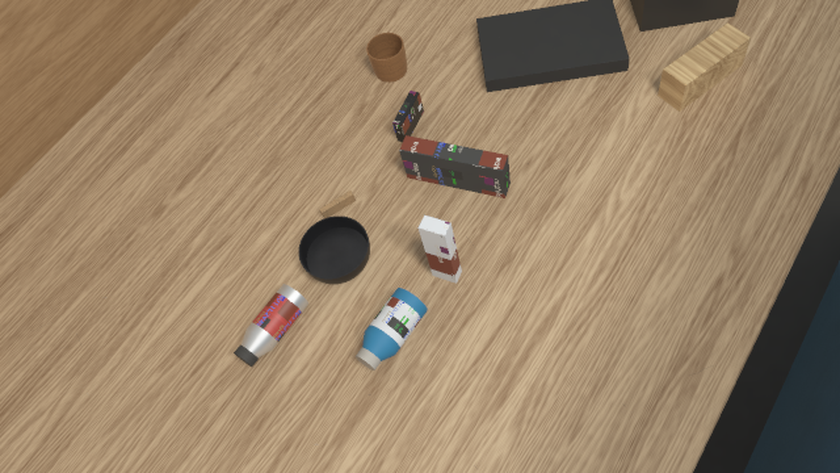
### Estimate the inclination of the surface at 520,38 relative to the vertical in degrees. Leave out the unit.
90

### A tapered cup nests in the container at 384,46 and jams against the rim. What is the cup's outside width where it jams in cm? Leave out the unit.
5

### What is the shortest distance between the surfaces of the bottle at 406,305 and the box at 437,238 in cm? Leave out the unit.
5

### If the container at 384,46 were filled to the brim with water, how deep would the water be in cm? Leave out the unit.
5

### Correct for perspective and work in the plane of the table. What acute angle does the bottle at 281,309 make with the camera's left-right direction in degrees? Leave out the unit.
55

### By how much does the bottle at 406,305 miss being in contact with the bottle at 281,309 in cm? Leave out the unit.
10

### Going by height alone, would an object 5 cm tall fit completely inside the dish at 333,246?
No.

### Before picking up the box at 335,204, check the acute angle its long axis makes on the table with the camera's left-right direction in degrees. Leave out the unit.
32

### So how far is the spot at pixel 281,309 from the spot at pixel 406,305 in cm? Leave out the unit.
16

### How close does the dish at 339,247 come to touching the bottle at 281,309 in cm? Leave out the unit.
3

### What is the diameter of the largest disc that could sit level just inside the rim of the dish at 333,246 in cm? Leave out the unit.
9

